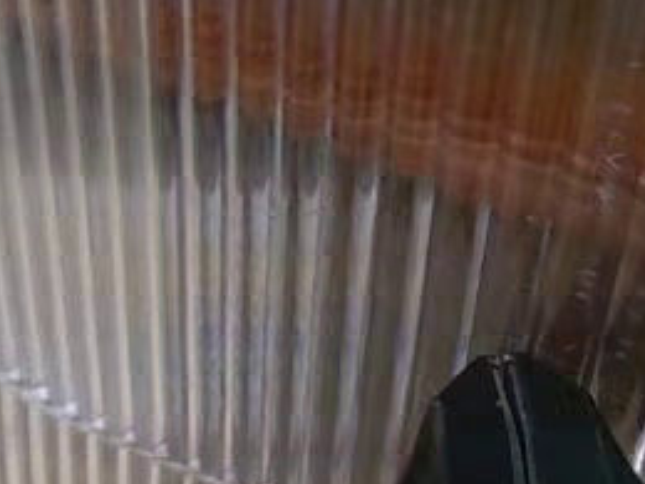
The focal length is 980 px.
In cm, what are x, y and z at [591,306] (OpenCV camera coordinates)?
(2.8, 0.7, 10.1)

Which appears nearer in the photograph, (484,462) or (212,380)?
(484,462)

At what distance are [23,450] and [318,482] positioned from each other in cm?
6.9

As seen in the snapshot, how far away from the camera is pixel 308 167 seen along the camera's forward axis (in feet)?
0.387

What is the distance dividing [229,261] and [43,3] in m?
0.042

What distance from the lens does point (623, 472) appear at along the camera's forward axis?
0.275ft

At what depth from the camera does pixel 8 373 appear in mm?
174

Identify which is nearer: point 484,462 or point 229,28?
point 484,462

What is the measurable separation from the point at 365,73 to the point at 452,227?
0.019 m

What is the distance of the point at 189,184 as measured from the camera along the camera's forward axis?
131 millimetres

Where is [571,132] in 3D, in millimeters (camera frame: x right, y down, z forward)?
(25, -11, 98)

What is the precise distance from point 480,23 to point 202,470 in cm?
8.4

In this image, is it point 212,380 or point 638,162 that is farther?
point 212,380

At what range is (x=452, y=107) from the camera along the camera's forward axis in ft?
0.343

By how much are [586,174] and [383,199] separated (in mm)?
25

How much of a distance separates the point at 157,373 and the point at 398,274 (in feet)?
0.167

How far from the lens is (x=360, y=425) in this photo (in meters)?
0.128

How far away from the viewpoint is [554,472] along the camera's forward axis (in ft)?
0.270

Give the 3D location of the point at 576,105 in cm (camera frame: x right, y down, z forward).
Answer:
(2.5, -1.4, 9.7)

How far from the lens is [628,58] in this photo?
0.093m

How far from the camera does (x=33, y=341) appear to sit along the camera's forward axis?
16.7cm
